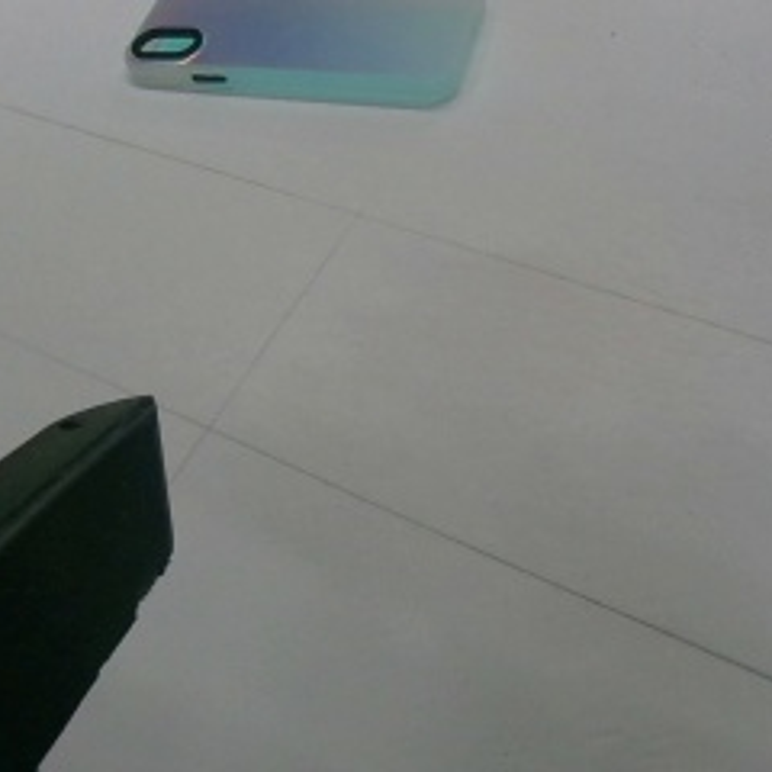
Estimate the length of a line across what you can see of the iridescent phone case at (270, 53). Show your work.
Real size ~ 14.5 cm
Opposite edges: (130, 53), (471, 53)
Size in the image = 471 - 130 = 341 px
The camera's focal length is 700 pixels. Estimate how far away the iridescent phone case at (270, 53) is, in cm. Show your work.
Distance = focal length * real size / size in the image = 700 * 14.5 / 341 = 29.8 cm
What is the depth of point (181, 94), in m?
0.295
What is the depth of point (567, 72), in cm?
27.9
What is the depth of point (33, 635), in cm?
6.5
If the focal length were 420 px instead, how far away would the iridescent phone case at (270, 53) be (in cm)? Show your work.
Distance = focal length * real size / size in the image = 420 * 14.5 / 341 = 17.9 cm
